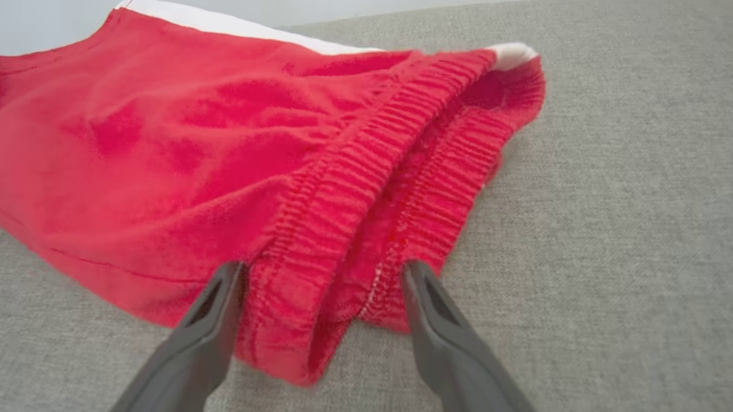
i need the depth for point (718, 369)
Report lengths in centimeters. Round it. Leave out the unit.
10
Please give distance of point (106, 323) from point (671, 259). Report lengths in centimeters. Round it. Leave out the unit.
17
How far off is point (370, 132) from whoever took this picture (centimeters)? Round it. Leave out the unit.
11
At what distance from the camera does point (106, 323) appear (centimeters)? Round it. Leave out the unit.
12
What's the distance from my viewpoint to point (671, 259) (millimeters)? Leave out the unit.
117
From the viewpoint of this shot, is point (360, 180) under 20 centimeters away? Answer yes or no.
yes
